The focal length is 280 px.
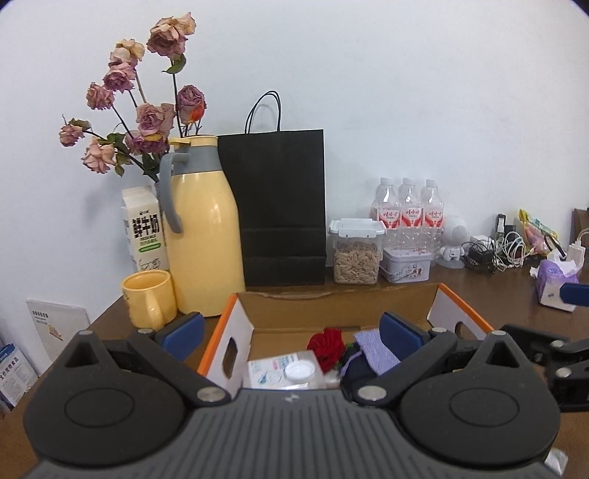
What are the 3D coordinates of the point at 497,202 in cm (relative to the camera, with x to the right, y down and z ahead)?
(62.7, -13.4, 66.6)

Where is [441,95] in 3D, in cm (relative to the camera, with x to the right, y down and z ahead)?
(40.3, -40.9, 58.7)

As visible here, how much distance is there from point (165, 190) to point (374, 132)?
1.663 ft

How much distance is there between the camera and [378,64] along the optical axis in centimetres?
56.9

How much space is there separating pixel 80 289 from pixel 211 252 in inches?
26.89

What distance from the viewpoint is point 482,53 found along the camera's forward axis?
53.4 cm

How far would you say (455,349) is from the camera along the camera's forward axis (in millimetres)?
82

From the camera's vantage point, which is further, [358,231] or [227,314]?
[358,231]

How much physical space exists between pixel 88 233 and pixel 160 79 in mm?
508

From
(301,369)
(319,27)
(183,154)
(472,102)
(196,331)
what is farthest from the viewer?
(472,102)

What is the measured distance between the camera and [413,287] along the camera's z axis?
0.400 meters

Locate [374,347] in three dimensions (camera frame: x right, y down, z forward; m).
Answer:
(0.093, 0.116, 0.292)

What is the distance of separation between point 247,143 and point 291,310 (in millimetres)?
346

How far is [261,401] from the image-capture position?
2.23 inches

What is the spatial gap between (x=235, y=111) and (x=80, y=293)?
0.793 m

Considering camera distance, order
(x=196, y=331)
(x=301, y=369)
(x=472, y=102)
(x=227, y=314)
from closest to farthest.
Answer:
(x=196, y=331) → (x=301, y=369) → (x=227, y=314) → (x=472, y=102)

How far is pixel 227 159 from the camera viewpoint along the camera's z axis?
54.8 cm

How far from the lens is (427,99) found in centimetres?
59.2

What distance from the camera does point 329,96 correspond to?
0.598 m

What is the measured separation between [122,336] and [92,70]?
2.581 feet

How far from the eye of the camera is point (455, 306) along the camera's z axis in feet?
1.128

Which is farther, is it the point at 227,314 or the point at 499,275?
the point at 499,275

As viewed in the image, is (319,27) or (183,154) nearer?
(183,154)
